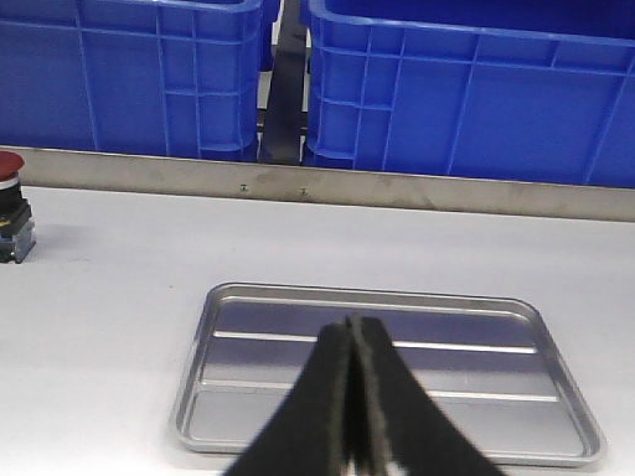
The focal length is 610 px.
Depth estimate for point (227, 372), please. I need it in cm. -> 38.0cm
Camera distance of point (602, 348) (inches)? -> 16.7in
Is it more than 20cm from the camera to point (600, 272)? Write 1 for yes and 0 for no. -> 1
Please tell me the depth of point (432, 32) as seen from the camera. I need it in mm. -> 496mm
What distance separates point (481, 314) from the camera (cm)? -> 44.8cm
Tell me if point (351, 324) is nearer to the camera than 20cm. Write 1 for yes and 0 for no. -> 1
